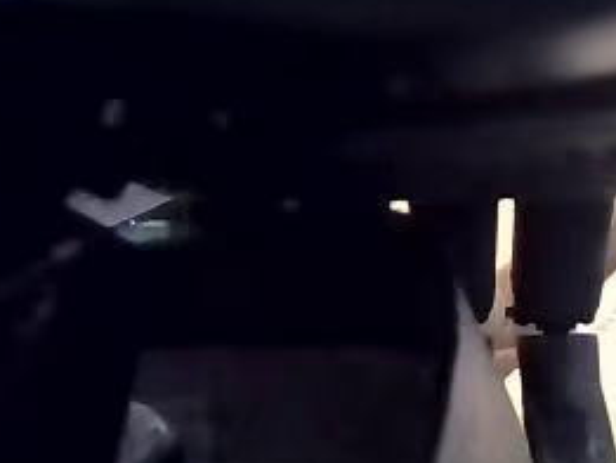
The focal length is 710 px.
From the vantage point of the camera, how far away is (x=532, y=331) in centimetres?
11.8

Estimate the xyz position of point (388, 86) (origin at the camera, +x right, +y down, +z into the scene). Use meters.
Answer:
(0.007, -0.011, 0.060)

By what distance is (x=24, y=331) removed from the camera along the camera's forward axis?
0.202 ft

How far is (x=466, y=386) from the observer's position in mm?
73

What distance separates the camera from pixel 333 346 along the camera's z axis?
0.108 meters

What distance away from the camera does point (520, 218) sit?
0.366 feet

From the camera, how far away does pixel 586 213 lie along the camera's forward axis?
4.11 inches

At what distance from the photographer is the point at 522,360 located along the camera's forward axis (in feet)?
0.385

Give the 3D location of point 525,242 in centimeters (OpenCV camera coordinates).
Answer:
(3.4, 0.2, 11.2)

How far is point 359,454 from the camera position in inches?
3.97

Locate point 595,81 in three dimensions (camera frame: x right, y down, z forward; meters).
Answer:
(0.023, -0.012, 0.060)

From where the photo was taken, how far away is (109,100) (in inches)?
2.36
